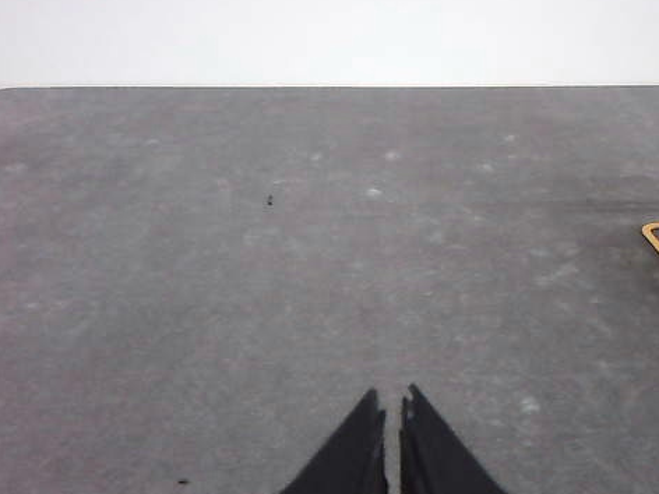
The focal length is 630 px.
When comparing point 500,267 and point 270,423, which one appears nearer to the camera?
point 270,423

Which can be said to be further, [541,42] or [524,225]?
[541,42]

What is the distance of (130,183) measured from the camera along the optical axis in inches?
19.95

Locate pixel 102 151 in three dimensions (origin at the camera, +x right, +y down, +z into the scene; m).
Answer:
(-0.191, -0.081, 0.565)

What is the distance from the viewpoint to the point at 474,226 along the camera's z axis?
42.7cm

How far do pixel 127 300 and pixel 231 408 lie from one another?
0.367 feet

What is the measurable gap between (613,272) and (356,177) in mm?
212

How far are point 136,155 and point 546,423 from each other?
0.413 m

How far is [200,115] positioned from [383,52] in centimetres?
20.8

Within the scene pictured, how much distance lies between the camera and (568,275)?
370 millimetres

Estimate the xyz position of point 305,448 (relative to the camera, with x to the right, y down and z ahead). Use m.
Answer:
(-0.010, 0.085, 0.269)

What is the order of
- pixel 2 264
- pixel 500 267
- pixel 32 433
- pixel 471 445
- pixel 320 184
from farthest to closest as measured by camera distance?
pixel 320 184, pixel 2 264, pixel 500 267, pixel 32 433, pixel 471 445

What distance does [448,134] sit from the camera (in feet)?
1.898

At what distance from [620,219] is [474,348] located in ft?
0.599

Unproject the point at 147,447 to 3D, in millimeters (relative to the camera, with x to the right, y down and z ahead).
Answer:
(-76, 84, 276)

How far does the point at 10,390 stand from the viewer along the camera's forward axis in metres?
0.312

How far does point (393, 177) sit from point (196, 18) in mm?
322

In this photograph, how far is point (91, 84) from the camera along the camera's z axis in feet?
2.390

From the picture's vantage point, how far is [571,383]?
292 mm

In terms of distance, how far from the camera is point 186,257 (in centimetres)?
40.7

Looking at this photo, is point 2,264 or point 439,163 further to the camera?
point 439,163

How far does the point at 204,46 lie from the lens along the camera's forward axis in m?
0.700

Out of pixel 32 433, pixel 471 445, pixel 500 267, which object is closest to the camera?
pixel 471 445
